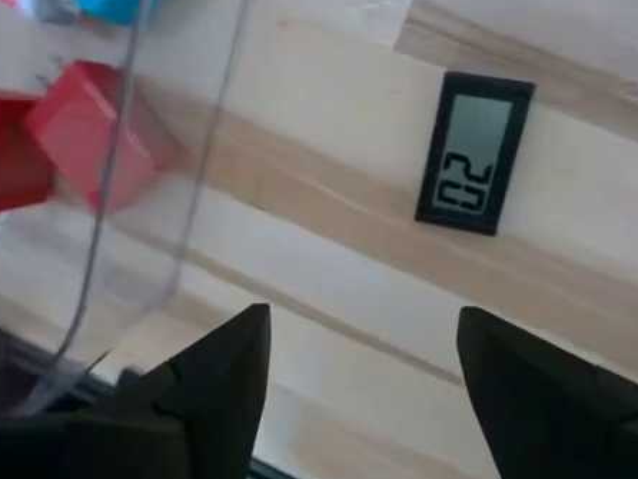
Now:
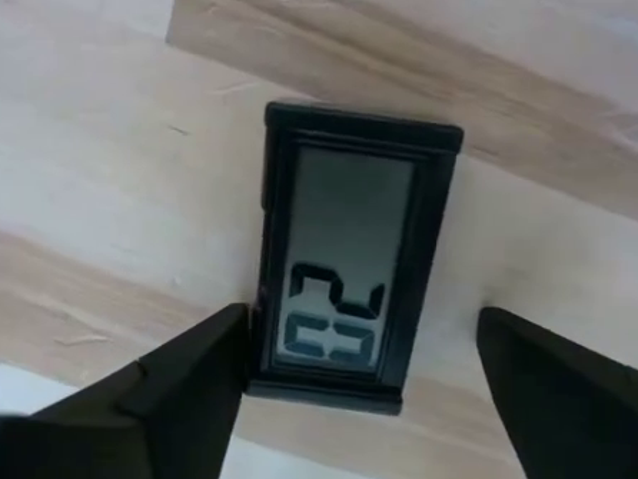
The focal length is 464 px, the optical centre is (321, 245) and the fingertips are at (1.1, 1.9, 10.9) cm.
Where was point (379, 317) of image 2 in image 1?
[488, 183]
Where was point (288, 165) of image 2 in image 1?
[449, 102]
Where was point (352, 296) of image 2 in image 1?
[475, 171]
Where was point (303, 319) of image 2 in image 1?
[448, 183]
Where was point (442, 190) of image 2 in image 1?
[523, 115]
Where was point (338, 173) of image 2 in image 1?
[476, 107]
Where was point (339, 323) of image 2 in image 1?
[467, 186]
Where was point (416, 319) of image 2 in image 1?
[508, 185]
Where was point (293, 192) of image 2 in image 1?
[450, 115]
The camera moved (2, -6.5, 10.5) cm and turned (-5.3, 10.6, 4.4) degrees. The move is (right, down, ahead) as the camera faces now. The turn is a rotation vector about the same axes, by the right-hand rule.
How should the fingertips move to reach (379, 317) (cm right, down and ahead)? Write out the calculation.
In image 1: (488, 183)
Lens distortion: small
Without the rotation = (488, 183) rotated by (5.3, -10.6, -4.4) degrees = (392, 133)
Disparity in y = 133 − 317 = -184 px
Pixels from centre = 133 − 245 = -112 px
Depth = (focal length × move down − pixels from centre × move ahead) / disparity = (464 × (-6.5) − (-112) × 10.5) / (-184) = (-3016 − (-1176)) / (-184) = -1840 / (-184) = 10.0 cm
Right of the camera = (x − centre x) × depth / focal length = (379 − 321) × 10.0 / 464 = 1.2 cm
Down from the camera = (y − centre y) × depth / focal length = (317 − 245) × 10.0 / 464 = 1.6 cm
Offset = (right, down, depth) − fingertips = (1.2, 1.6, 10.0) − (1.1, 1.9, 10.9) = (0.1, -0.3, -0.9) cm
Between the fingers? yes
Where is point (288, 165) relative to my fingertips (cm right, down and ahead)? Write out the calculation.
In image 1: (449, 102)
Lens distortion: small
Without the rotation = (449, 102) rotated by (5.3, -10.6, -4.4) degrees = (350, 52)
Disparity in y = 52 − 165 = -113 px
Pixels from centre = 52 − 245 = -193 px
Depth = (focal length × move down − pixels from centre × move ahead) / disparity = (464 × (-6.5) − (-193) × 10.5) / (-113) = (-3016 − (-2026.5)) / (-113) = -989.5 / (-113) = 8.8 cm
Right of the camera = (x − centre x) × depth / focal length = (288 − 321) × 8.8 / 464 = -0.6 cm
Down from the camera = (y − centre y) × depth / focal length = (165 − 245) × 8.8 / 464 = -1.5 cm
Offset = (right, down, depth) − fingertips = (-0.6, -1.5, 8.8) − (1.1, 1.9, 10.9) = (-1.7, -3.4, -2.1) cm
Between the fingers? no
